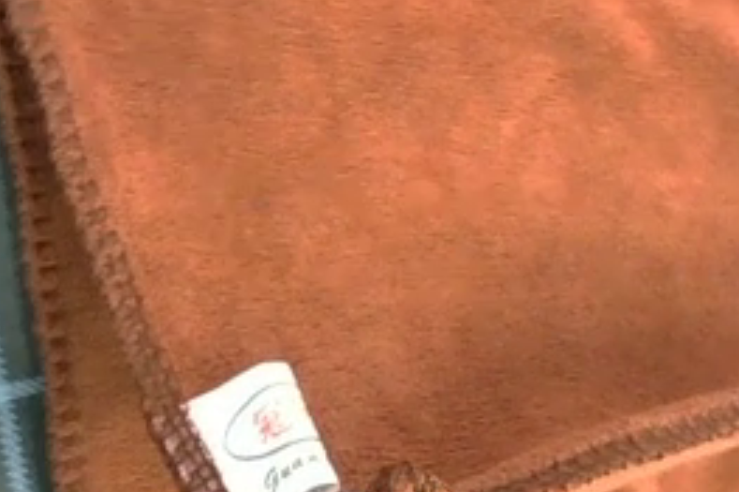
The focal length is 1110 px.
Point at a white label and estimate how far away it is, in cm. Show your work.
Pixel: (271, 456)
Endpoints: (220, 470), (313, 423)
Size in the image = sqrt((313 - 220)**2 + (470 - 423)**2) = 104 px
Physical size ~ 1.9 cm
Distance = focal length * physical size / size in the image = 1110 * 1.9 / 104 = 20.3 cm
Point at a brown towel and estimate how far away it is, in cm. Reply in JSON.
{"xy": [538, 82], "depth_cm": 24.7}
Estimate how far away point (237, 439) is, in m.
0.190
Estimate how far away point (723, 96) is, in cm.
27.6
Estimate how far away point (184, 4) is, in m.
0.203
